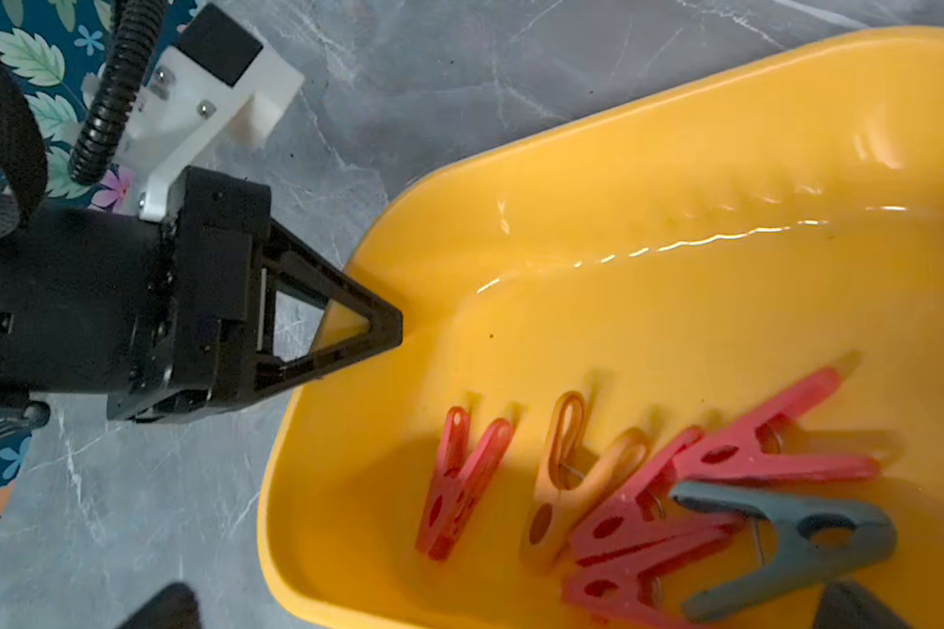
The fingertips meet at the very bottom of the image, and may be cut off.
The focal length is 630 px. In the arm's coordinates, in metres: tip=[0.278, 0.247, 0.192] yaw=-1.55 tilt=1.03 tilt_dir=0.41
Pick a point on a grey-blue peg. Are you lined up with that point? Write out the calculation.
Grey-blue peg: at (792, 538)
Where the gripper would land, going straight down: (737, 606)
Error right in the picture ≈ 0.021 m
Error up in the picture ≈ 0.020 m
Picture right, in the arm's axes = (cos(yaw), sin(yaw)) = (cos(-1.55), sin(-1.55)) = (0.021, -1.000)
Picture up, in the arm's axes = (-sin(yaw), cos(yaw)) = (1.000, 0.021)
Move = error right × picture right + error up × picture up = 0.021 × (0.021, -1.000) + 0.020 × (1.000, 0.021) = (0.020, -0.021) m
New position = tip + move = (0.278, 0.247) + (0.020, -0.021) = (0.298, 0.226) m
Length of the move = √(0.020² + (-0.021)²) = 0.029 m
Lined up (within 0.02 m)? 0.029 ≥ 0.02, so no
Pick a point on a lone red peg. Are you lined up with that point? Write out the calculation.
Lone red peg: at (457, 490)
Where the gripper would land, going straight down: (737, 606)
Error right in the picture ≈ -0.114 m
Error up in the picture ≈ 0.041 m
Picture right, in the arm's axes = (cos(yaw), sin(yaw)) = (cos(-1.55), sin(-1.55)) = (0.021, -1.000)
Picture up, in the arm's axes = (-sin(yaw), cos(yaw)) = (1.000, 0.021)
Move = error right × picture right + error up × picture up = -0.114 × (0.021, -1.000) + 0.041 × (1.000, 0.021) = (0.039, 0.115) m
New position = tip + move = (0.278, 0.247) + (0.039, 0.115) = (0.317, 0.362) m
Length of the move = √(0.039² + 0.115²) = 0.121 m
Lined up (within 0.02 m)? 0.121 ≥ 0.02, so no
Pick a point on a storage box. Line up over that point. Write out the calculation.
Storage box: at (780, 316)
Where the gripper would land, going straight down: (737, 606)
Error right in the picture ≈ 0.030 m
Error up in the picture ≈ 0.094 m
Picture right, in the arm's axes = (cos(yaw), sin(yaw)) = (cos(-1.55), sin(-1.55)) = (0.021, -1.000)
Picture up, in the arm's axes = (-sin(yaw), cos(yaw)) = (1.000, 0.021)
Move = error right × picture right + error up × picture up = 0.030 × (0.021, -1.000) + 0.094 × (1.000, 0.021) = (0.095, -0.028) m
New position = tip + move = (0.278, 0.247) + (0.095, -0.028) = (0.373, 0.219) m
Length of the move = √(0.095² + (-0.028)²) = 0.099 m
Lined up already (within 0.02 m)? 0.099 ≥ 0.02, so no
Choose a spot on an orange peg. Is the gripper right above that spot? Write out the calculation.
Orange peg: at (568, 478)
Where the gripper would land, going straight down: (737, 606)
Error right in the picture ≈ -0.063 m
Error up in the picture ≈ 0.044 m
Picture right, in the arm's axes = (cos(yaw), sin(yaw)) = (cos(-1.55), sin(-1.55)) = (0.021, -1.000)
Picture up, in the arm's axes = (-sin(yaw), cos(yaw)) = (1.000, 0.021)
Move = error right × picture right + error up × picture up = -0.063 × (0.021, -1.000) + 0.044 × (1.000, 0.021) = (0.043, 0.064) m
New position = tip + move = (0.278, 0.247) + (0.043, 0.064) = (0.321, 0.311) m
Length of the move = √(0.043² + 0.064²) = 0.077 m
Lined up (within 0.02 m)? 0.077 ≥ 0.02, so no
